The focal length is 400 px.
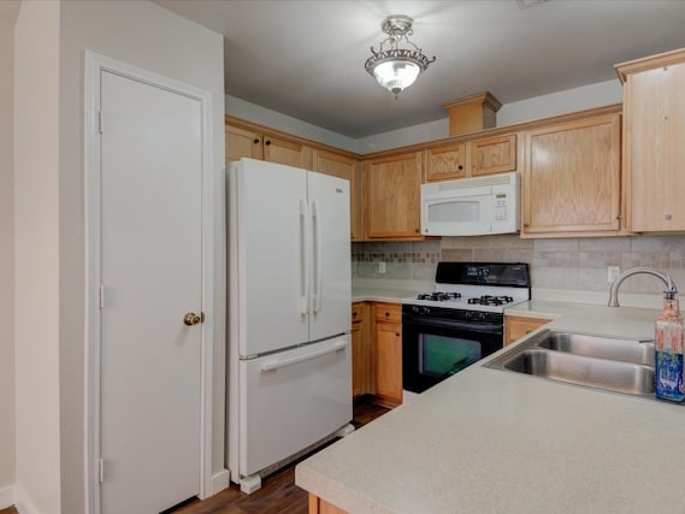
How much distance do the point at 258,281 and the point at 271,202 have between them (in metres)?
0.43

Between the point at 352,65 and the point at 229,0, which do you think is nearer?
the point at 229,0

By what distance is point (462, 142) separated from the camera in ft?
10.1

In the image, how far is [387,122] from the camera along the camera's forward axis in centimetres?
366

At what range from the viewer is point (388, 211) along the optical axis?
3.58 m

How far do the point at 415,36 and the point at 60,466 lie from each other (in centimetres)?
260

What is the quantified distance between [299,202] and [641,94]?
195cm

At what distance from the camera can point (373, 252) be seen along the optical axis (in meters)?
4.07

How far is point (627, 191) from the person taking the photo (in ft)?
7.13

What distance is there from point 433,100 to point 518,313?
1725mm

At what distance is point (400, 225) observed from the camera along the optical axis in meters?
3.50

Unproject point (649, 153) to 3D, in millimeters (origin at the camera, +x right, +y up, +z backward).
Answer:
(1619, 546, -2076)

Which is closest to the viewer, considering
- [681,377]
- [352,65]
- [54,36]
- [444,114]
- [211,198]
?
[681,377]

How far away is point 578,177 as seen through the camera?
2575 millimetres

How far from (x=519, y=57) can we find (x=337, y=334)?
6.72 ft

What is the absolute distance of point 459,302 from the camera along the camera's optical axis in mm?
2871

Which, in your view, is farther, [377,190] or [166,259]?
[377,190]

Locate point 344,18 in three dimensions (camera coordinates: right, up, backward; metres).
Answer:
(0.01, 1.19, -2.02)

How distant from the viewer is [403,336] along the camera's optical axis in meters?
3.03

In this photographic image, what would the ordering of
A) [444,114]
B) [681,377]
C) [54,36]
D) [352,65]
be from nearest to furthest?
1. [681,377]
2. [54,36]
3. [352,65]
4. [444,114]

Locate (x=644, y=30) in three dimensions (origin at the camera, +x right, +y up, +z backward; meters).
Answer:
(1.60, 1.20, -2.09)

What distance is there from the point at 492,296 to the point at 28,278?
288 centimetres

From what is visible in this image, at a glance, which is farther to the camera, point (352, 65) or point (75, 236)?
point (352, 65)
